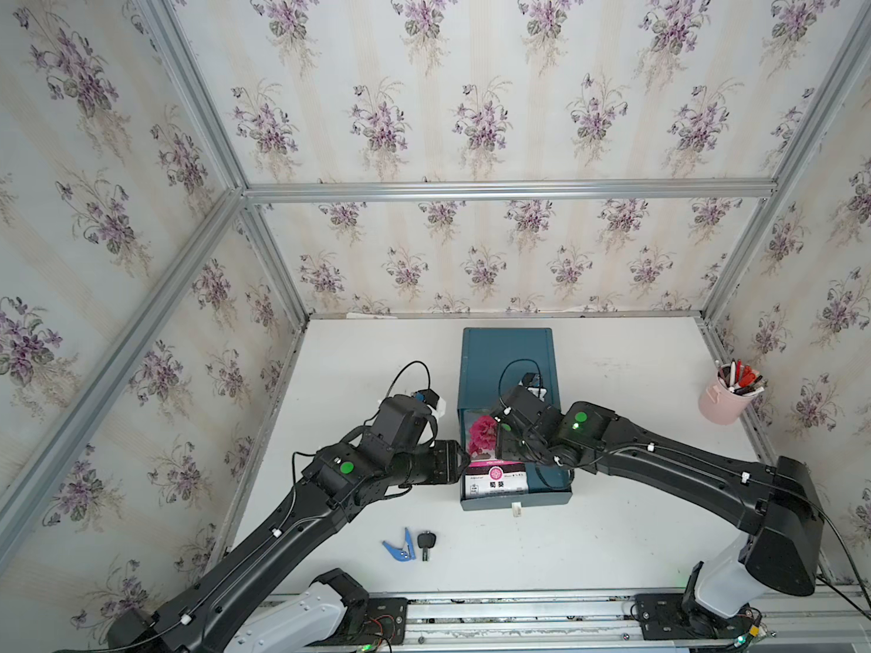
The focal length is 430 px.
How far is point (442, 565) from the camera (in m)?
0.827
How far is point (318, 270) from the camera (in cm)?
114.2
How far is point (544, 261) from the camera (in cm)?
114.6
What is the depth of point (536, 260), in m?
1.141
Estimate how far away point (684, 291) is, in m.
1.230
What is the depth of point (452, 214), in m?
1.037
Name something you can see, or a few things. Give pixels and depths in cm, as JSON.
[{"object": "blue plastic clip", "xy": [407, 553], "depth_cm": 80.1}, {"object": "pens in cup", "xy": [740, 380], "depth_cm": 96.8}]
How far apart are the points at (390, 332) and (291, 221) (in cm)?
38.3
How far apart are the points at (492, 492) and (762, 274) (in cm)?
85.3
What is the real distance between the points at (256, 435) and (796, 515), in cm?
105.8
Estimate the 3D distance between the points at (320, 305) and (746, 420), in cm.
116.2
